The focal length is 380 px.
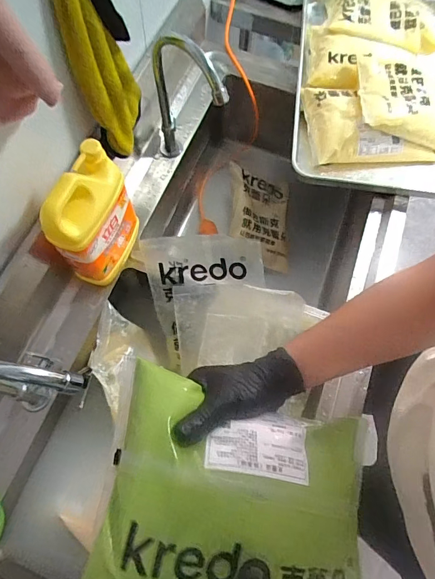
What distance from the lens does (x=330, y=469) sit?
36.2 cm

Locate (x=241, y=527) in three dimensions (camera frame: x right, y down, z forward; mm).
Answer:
(19, 195, 308)

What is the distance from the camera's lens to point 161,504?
1.006ft

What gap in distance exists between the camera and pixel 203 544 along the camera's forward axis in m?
0.30

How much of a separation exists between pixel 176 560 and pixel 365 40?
38.82 inches

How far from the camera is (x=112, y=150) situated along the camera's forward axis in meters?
0.66

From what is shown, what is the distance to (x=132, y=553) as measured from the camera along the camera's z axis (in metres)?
0.29

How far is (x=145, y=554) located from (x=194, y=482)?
6.3 centimetres

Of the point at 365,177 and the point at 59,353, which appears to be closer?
the point at 59,353

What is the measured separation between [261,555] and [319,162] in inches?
26.76

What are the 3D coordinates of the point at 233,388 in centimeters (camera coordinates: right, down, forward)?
(1.6, 9.8, 37.3)

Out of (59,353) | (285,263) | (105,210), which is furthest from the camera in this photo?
(285,263)

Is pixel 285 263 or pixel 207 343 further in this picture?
pixel 285 263

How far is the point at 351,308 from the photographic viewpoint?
0.40 metres

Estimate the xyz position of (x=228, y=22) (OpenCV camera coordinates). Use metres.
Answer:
(0.030, -0.707, 0.996)

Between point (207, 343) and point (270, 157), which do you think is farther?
point (270, 157)

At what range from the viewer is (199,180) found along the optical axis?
0.93 m

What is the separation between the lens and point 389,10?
87.0 centimetres

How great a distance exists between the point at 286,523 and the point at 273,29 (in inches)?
44.40

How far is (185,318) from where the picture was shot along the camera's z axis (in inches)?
23.61

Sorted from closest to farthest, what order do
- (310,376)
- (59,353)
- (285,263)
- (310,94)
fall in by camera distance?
(310,376), (59,353), (310,94), (285,263)

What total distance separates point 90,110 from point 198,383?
18.35 inches

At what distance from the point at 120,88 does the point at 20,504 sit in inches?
26.54
